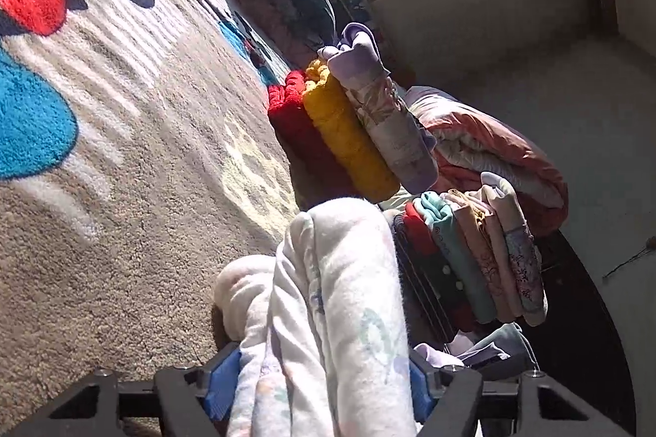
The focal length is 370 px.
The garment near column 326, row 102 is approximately 4.9 cm in width.
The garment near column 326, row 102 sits 40.9 cm from the camera.
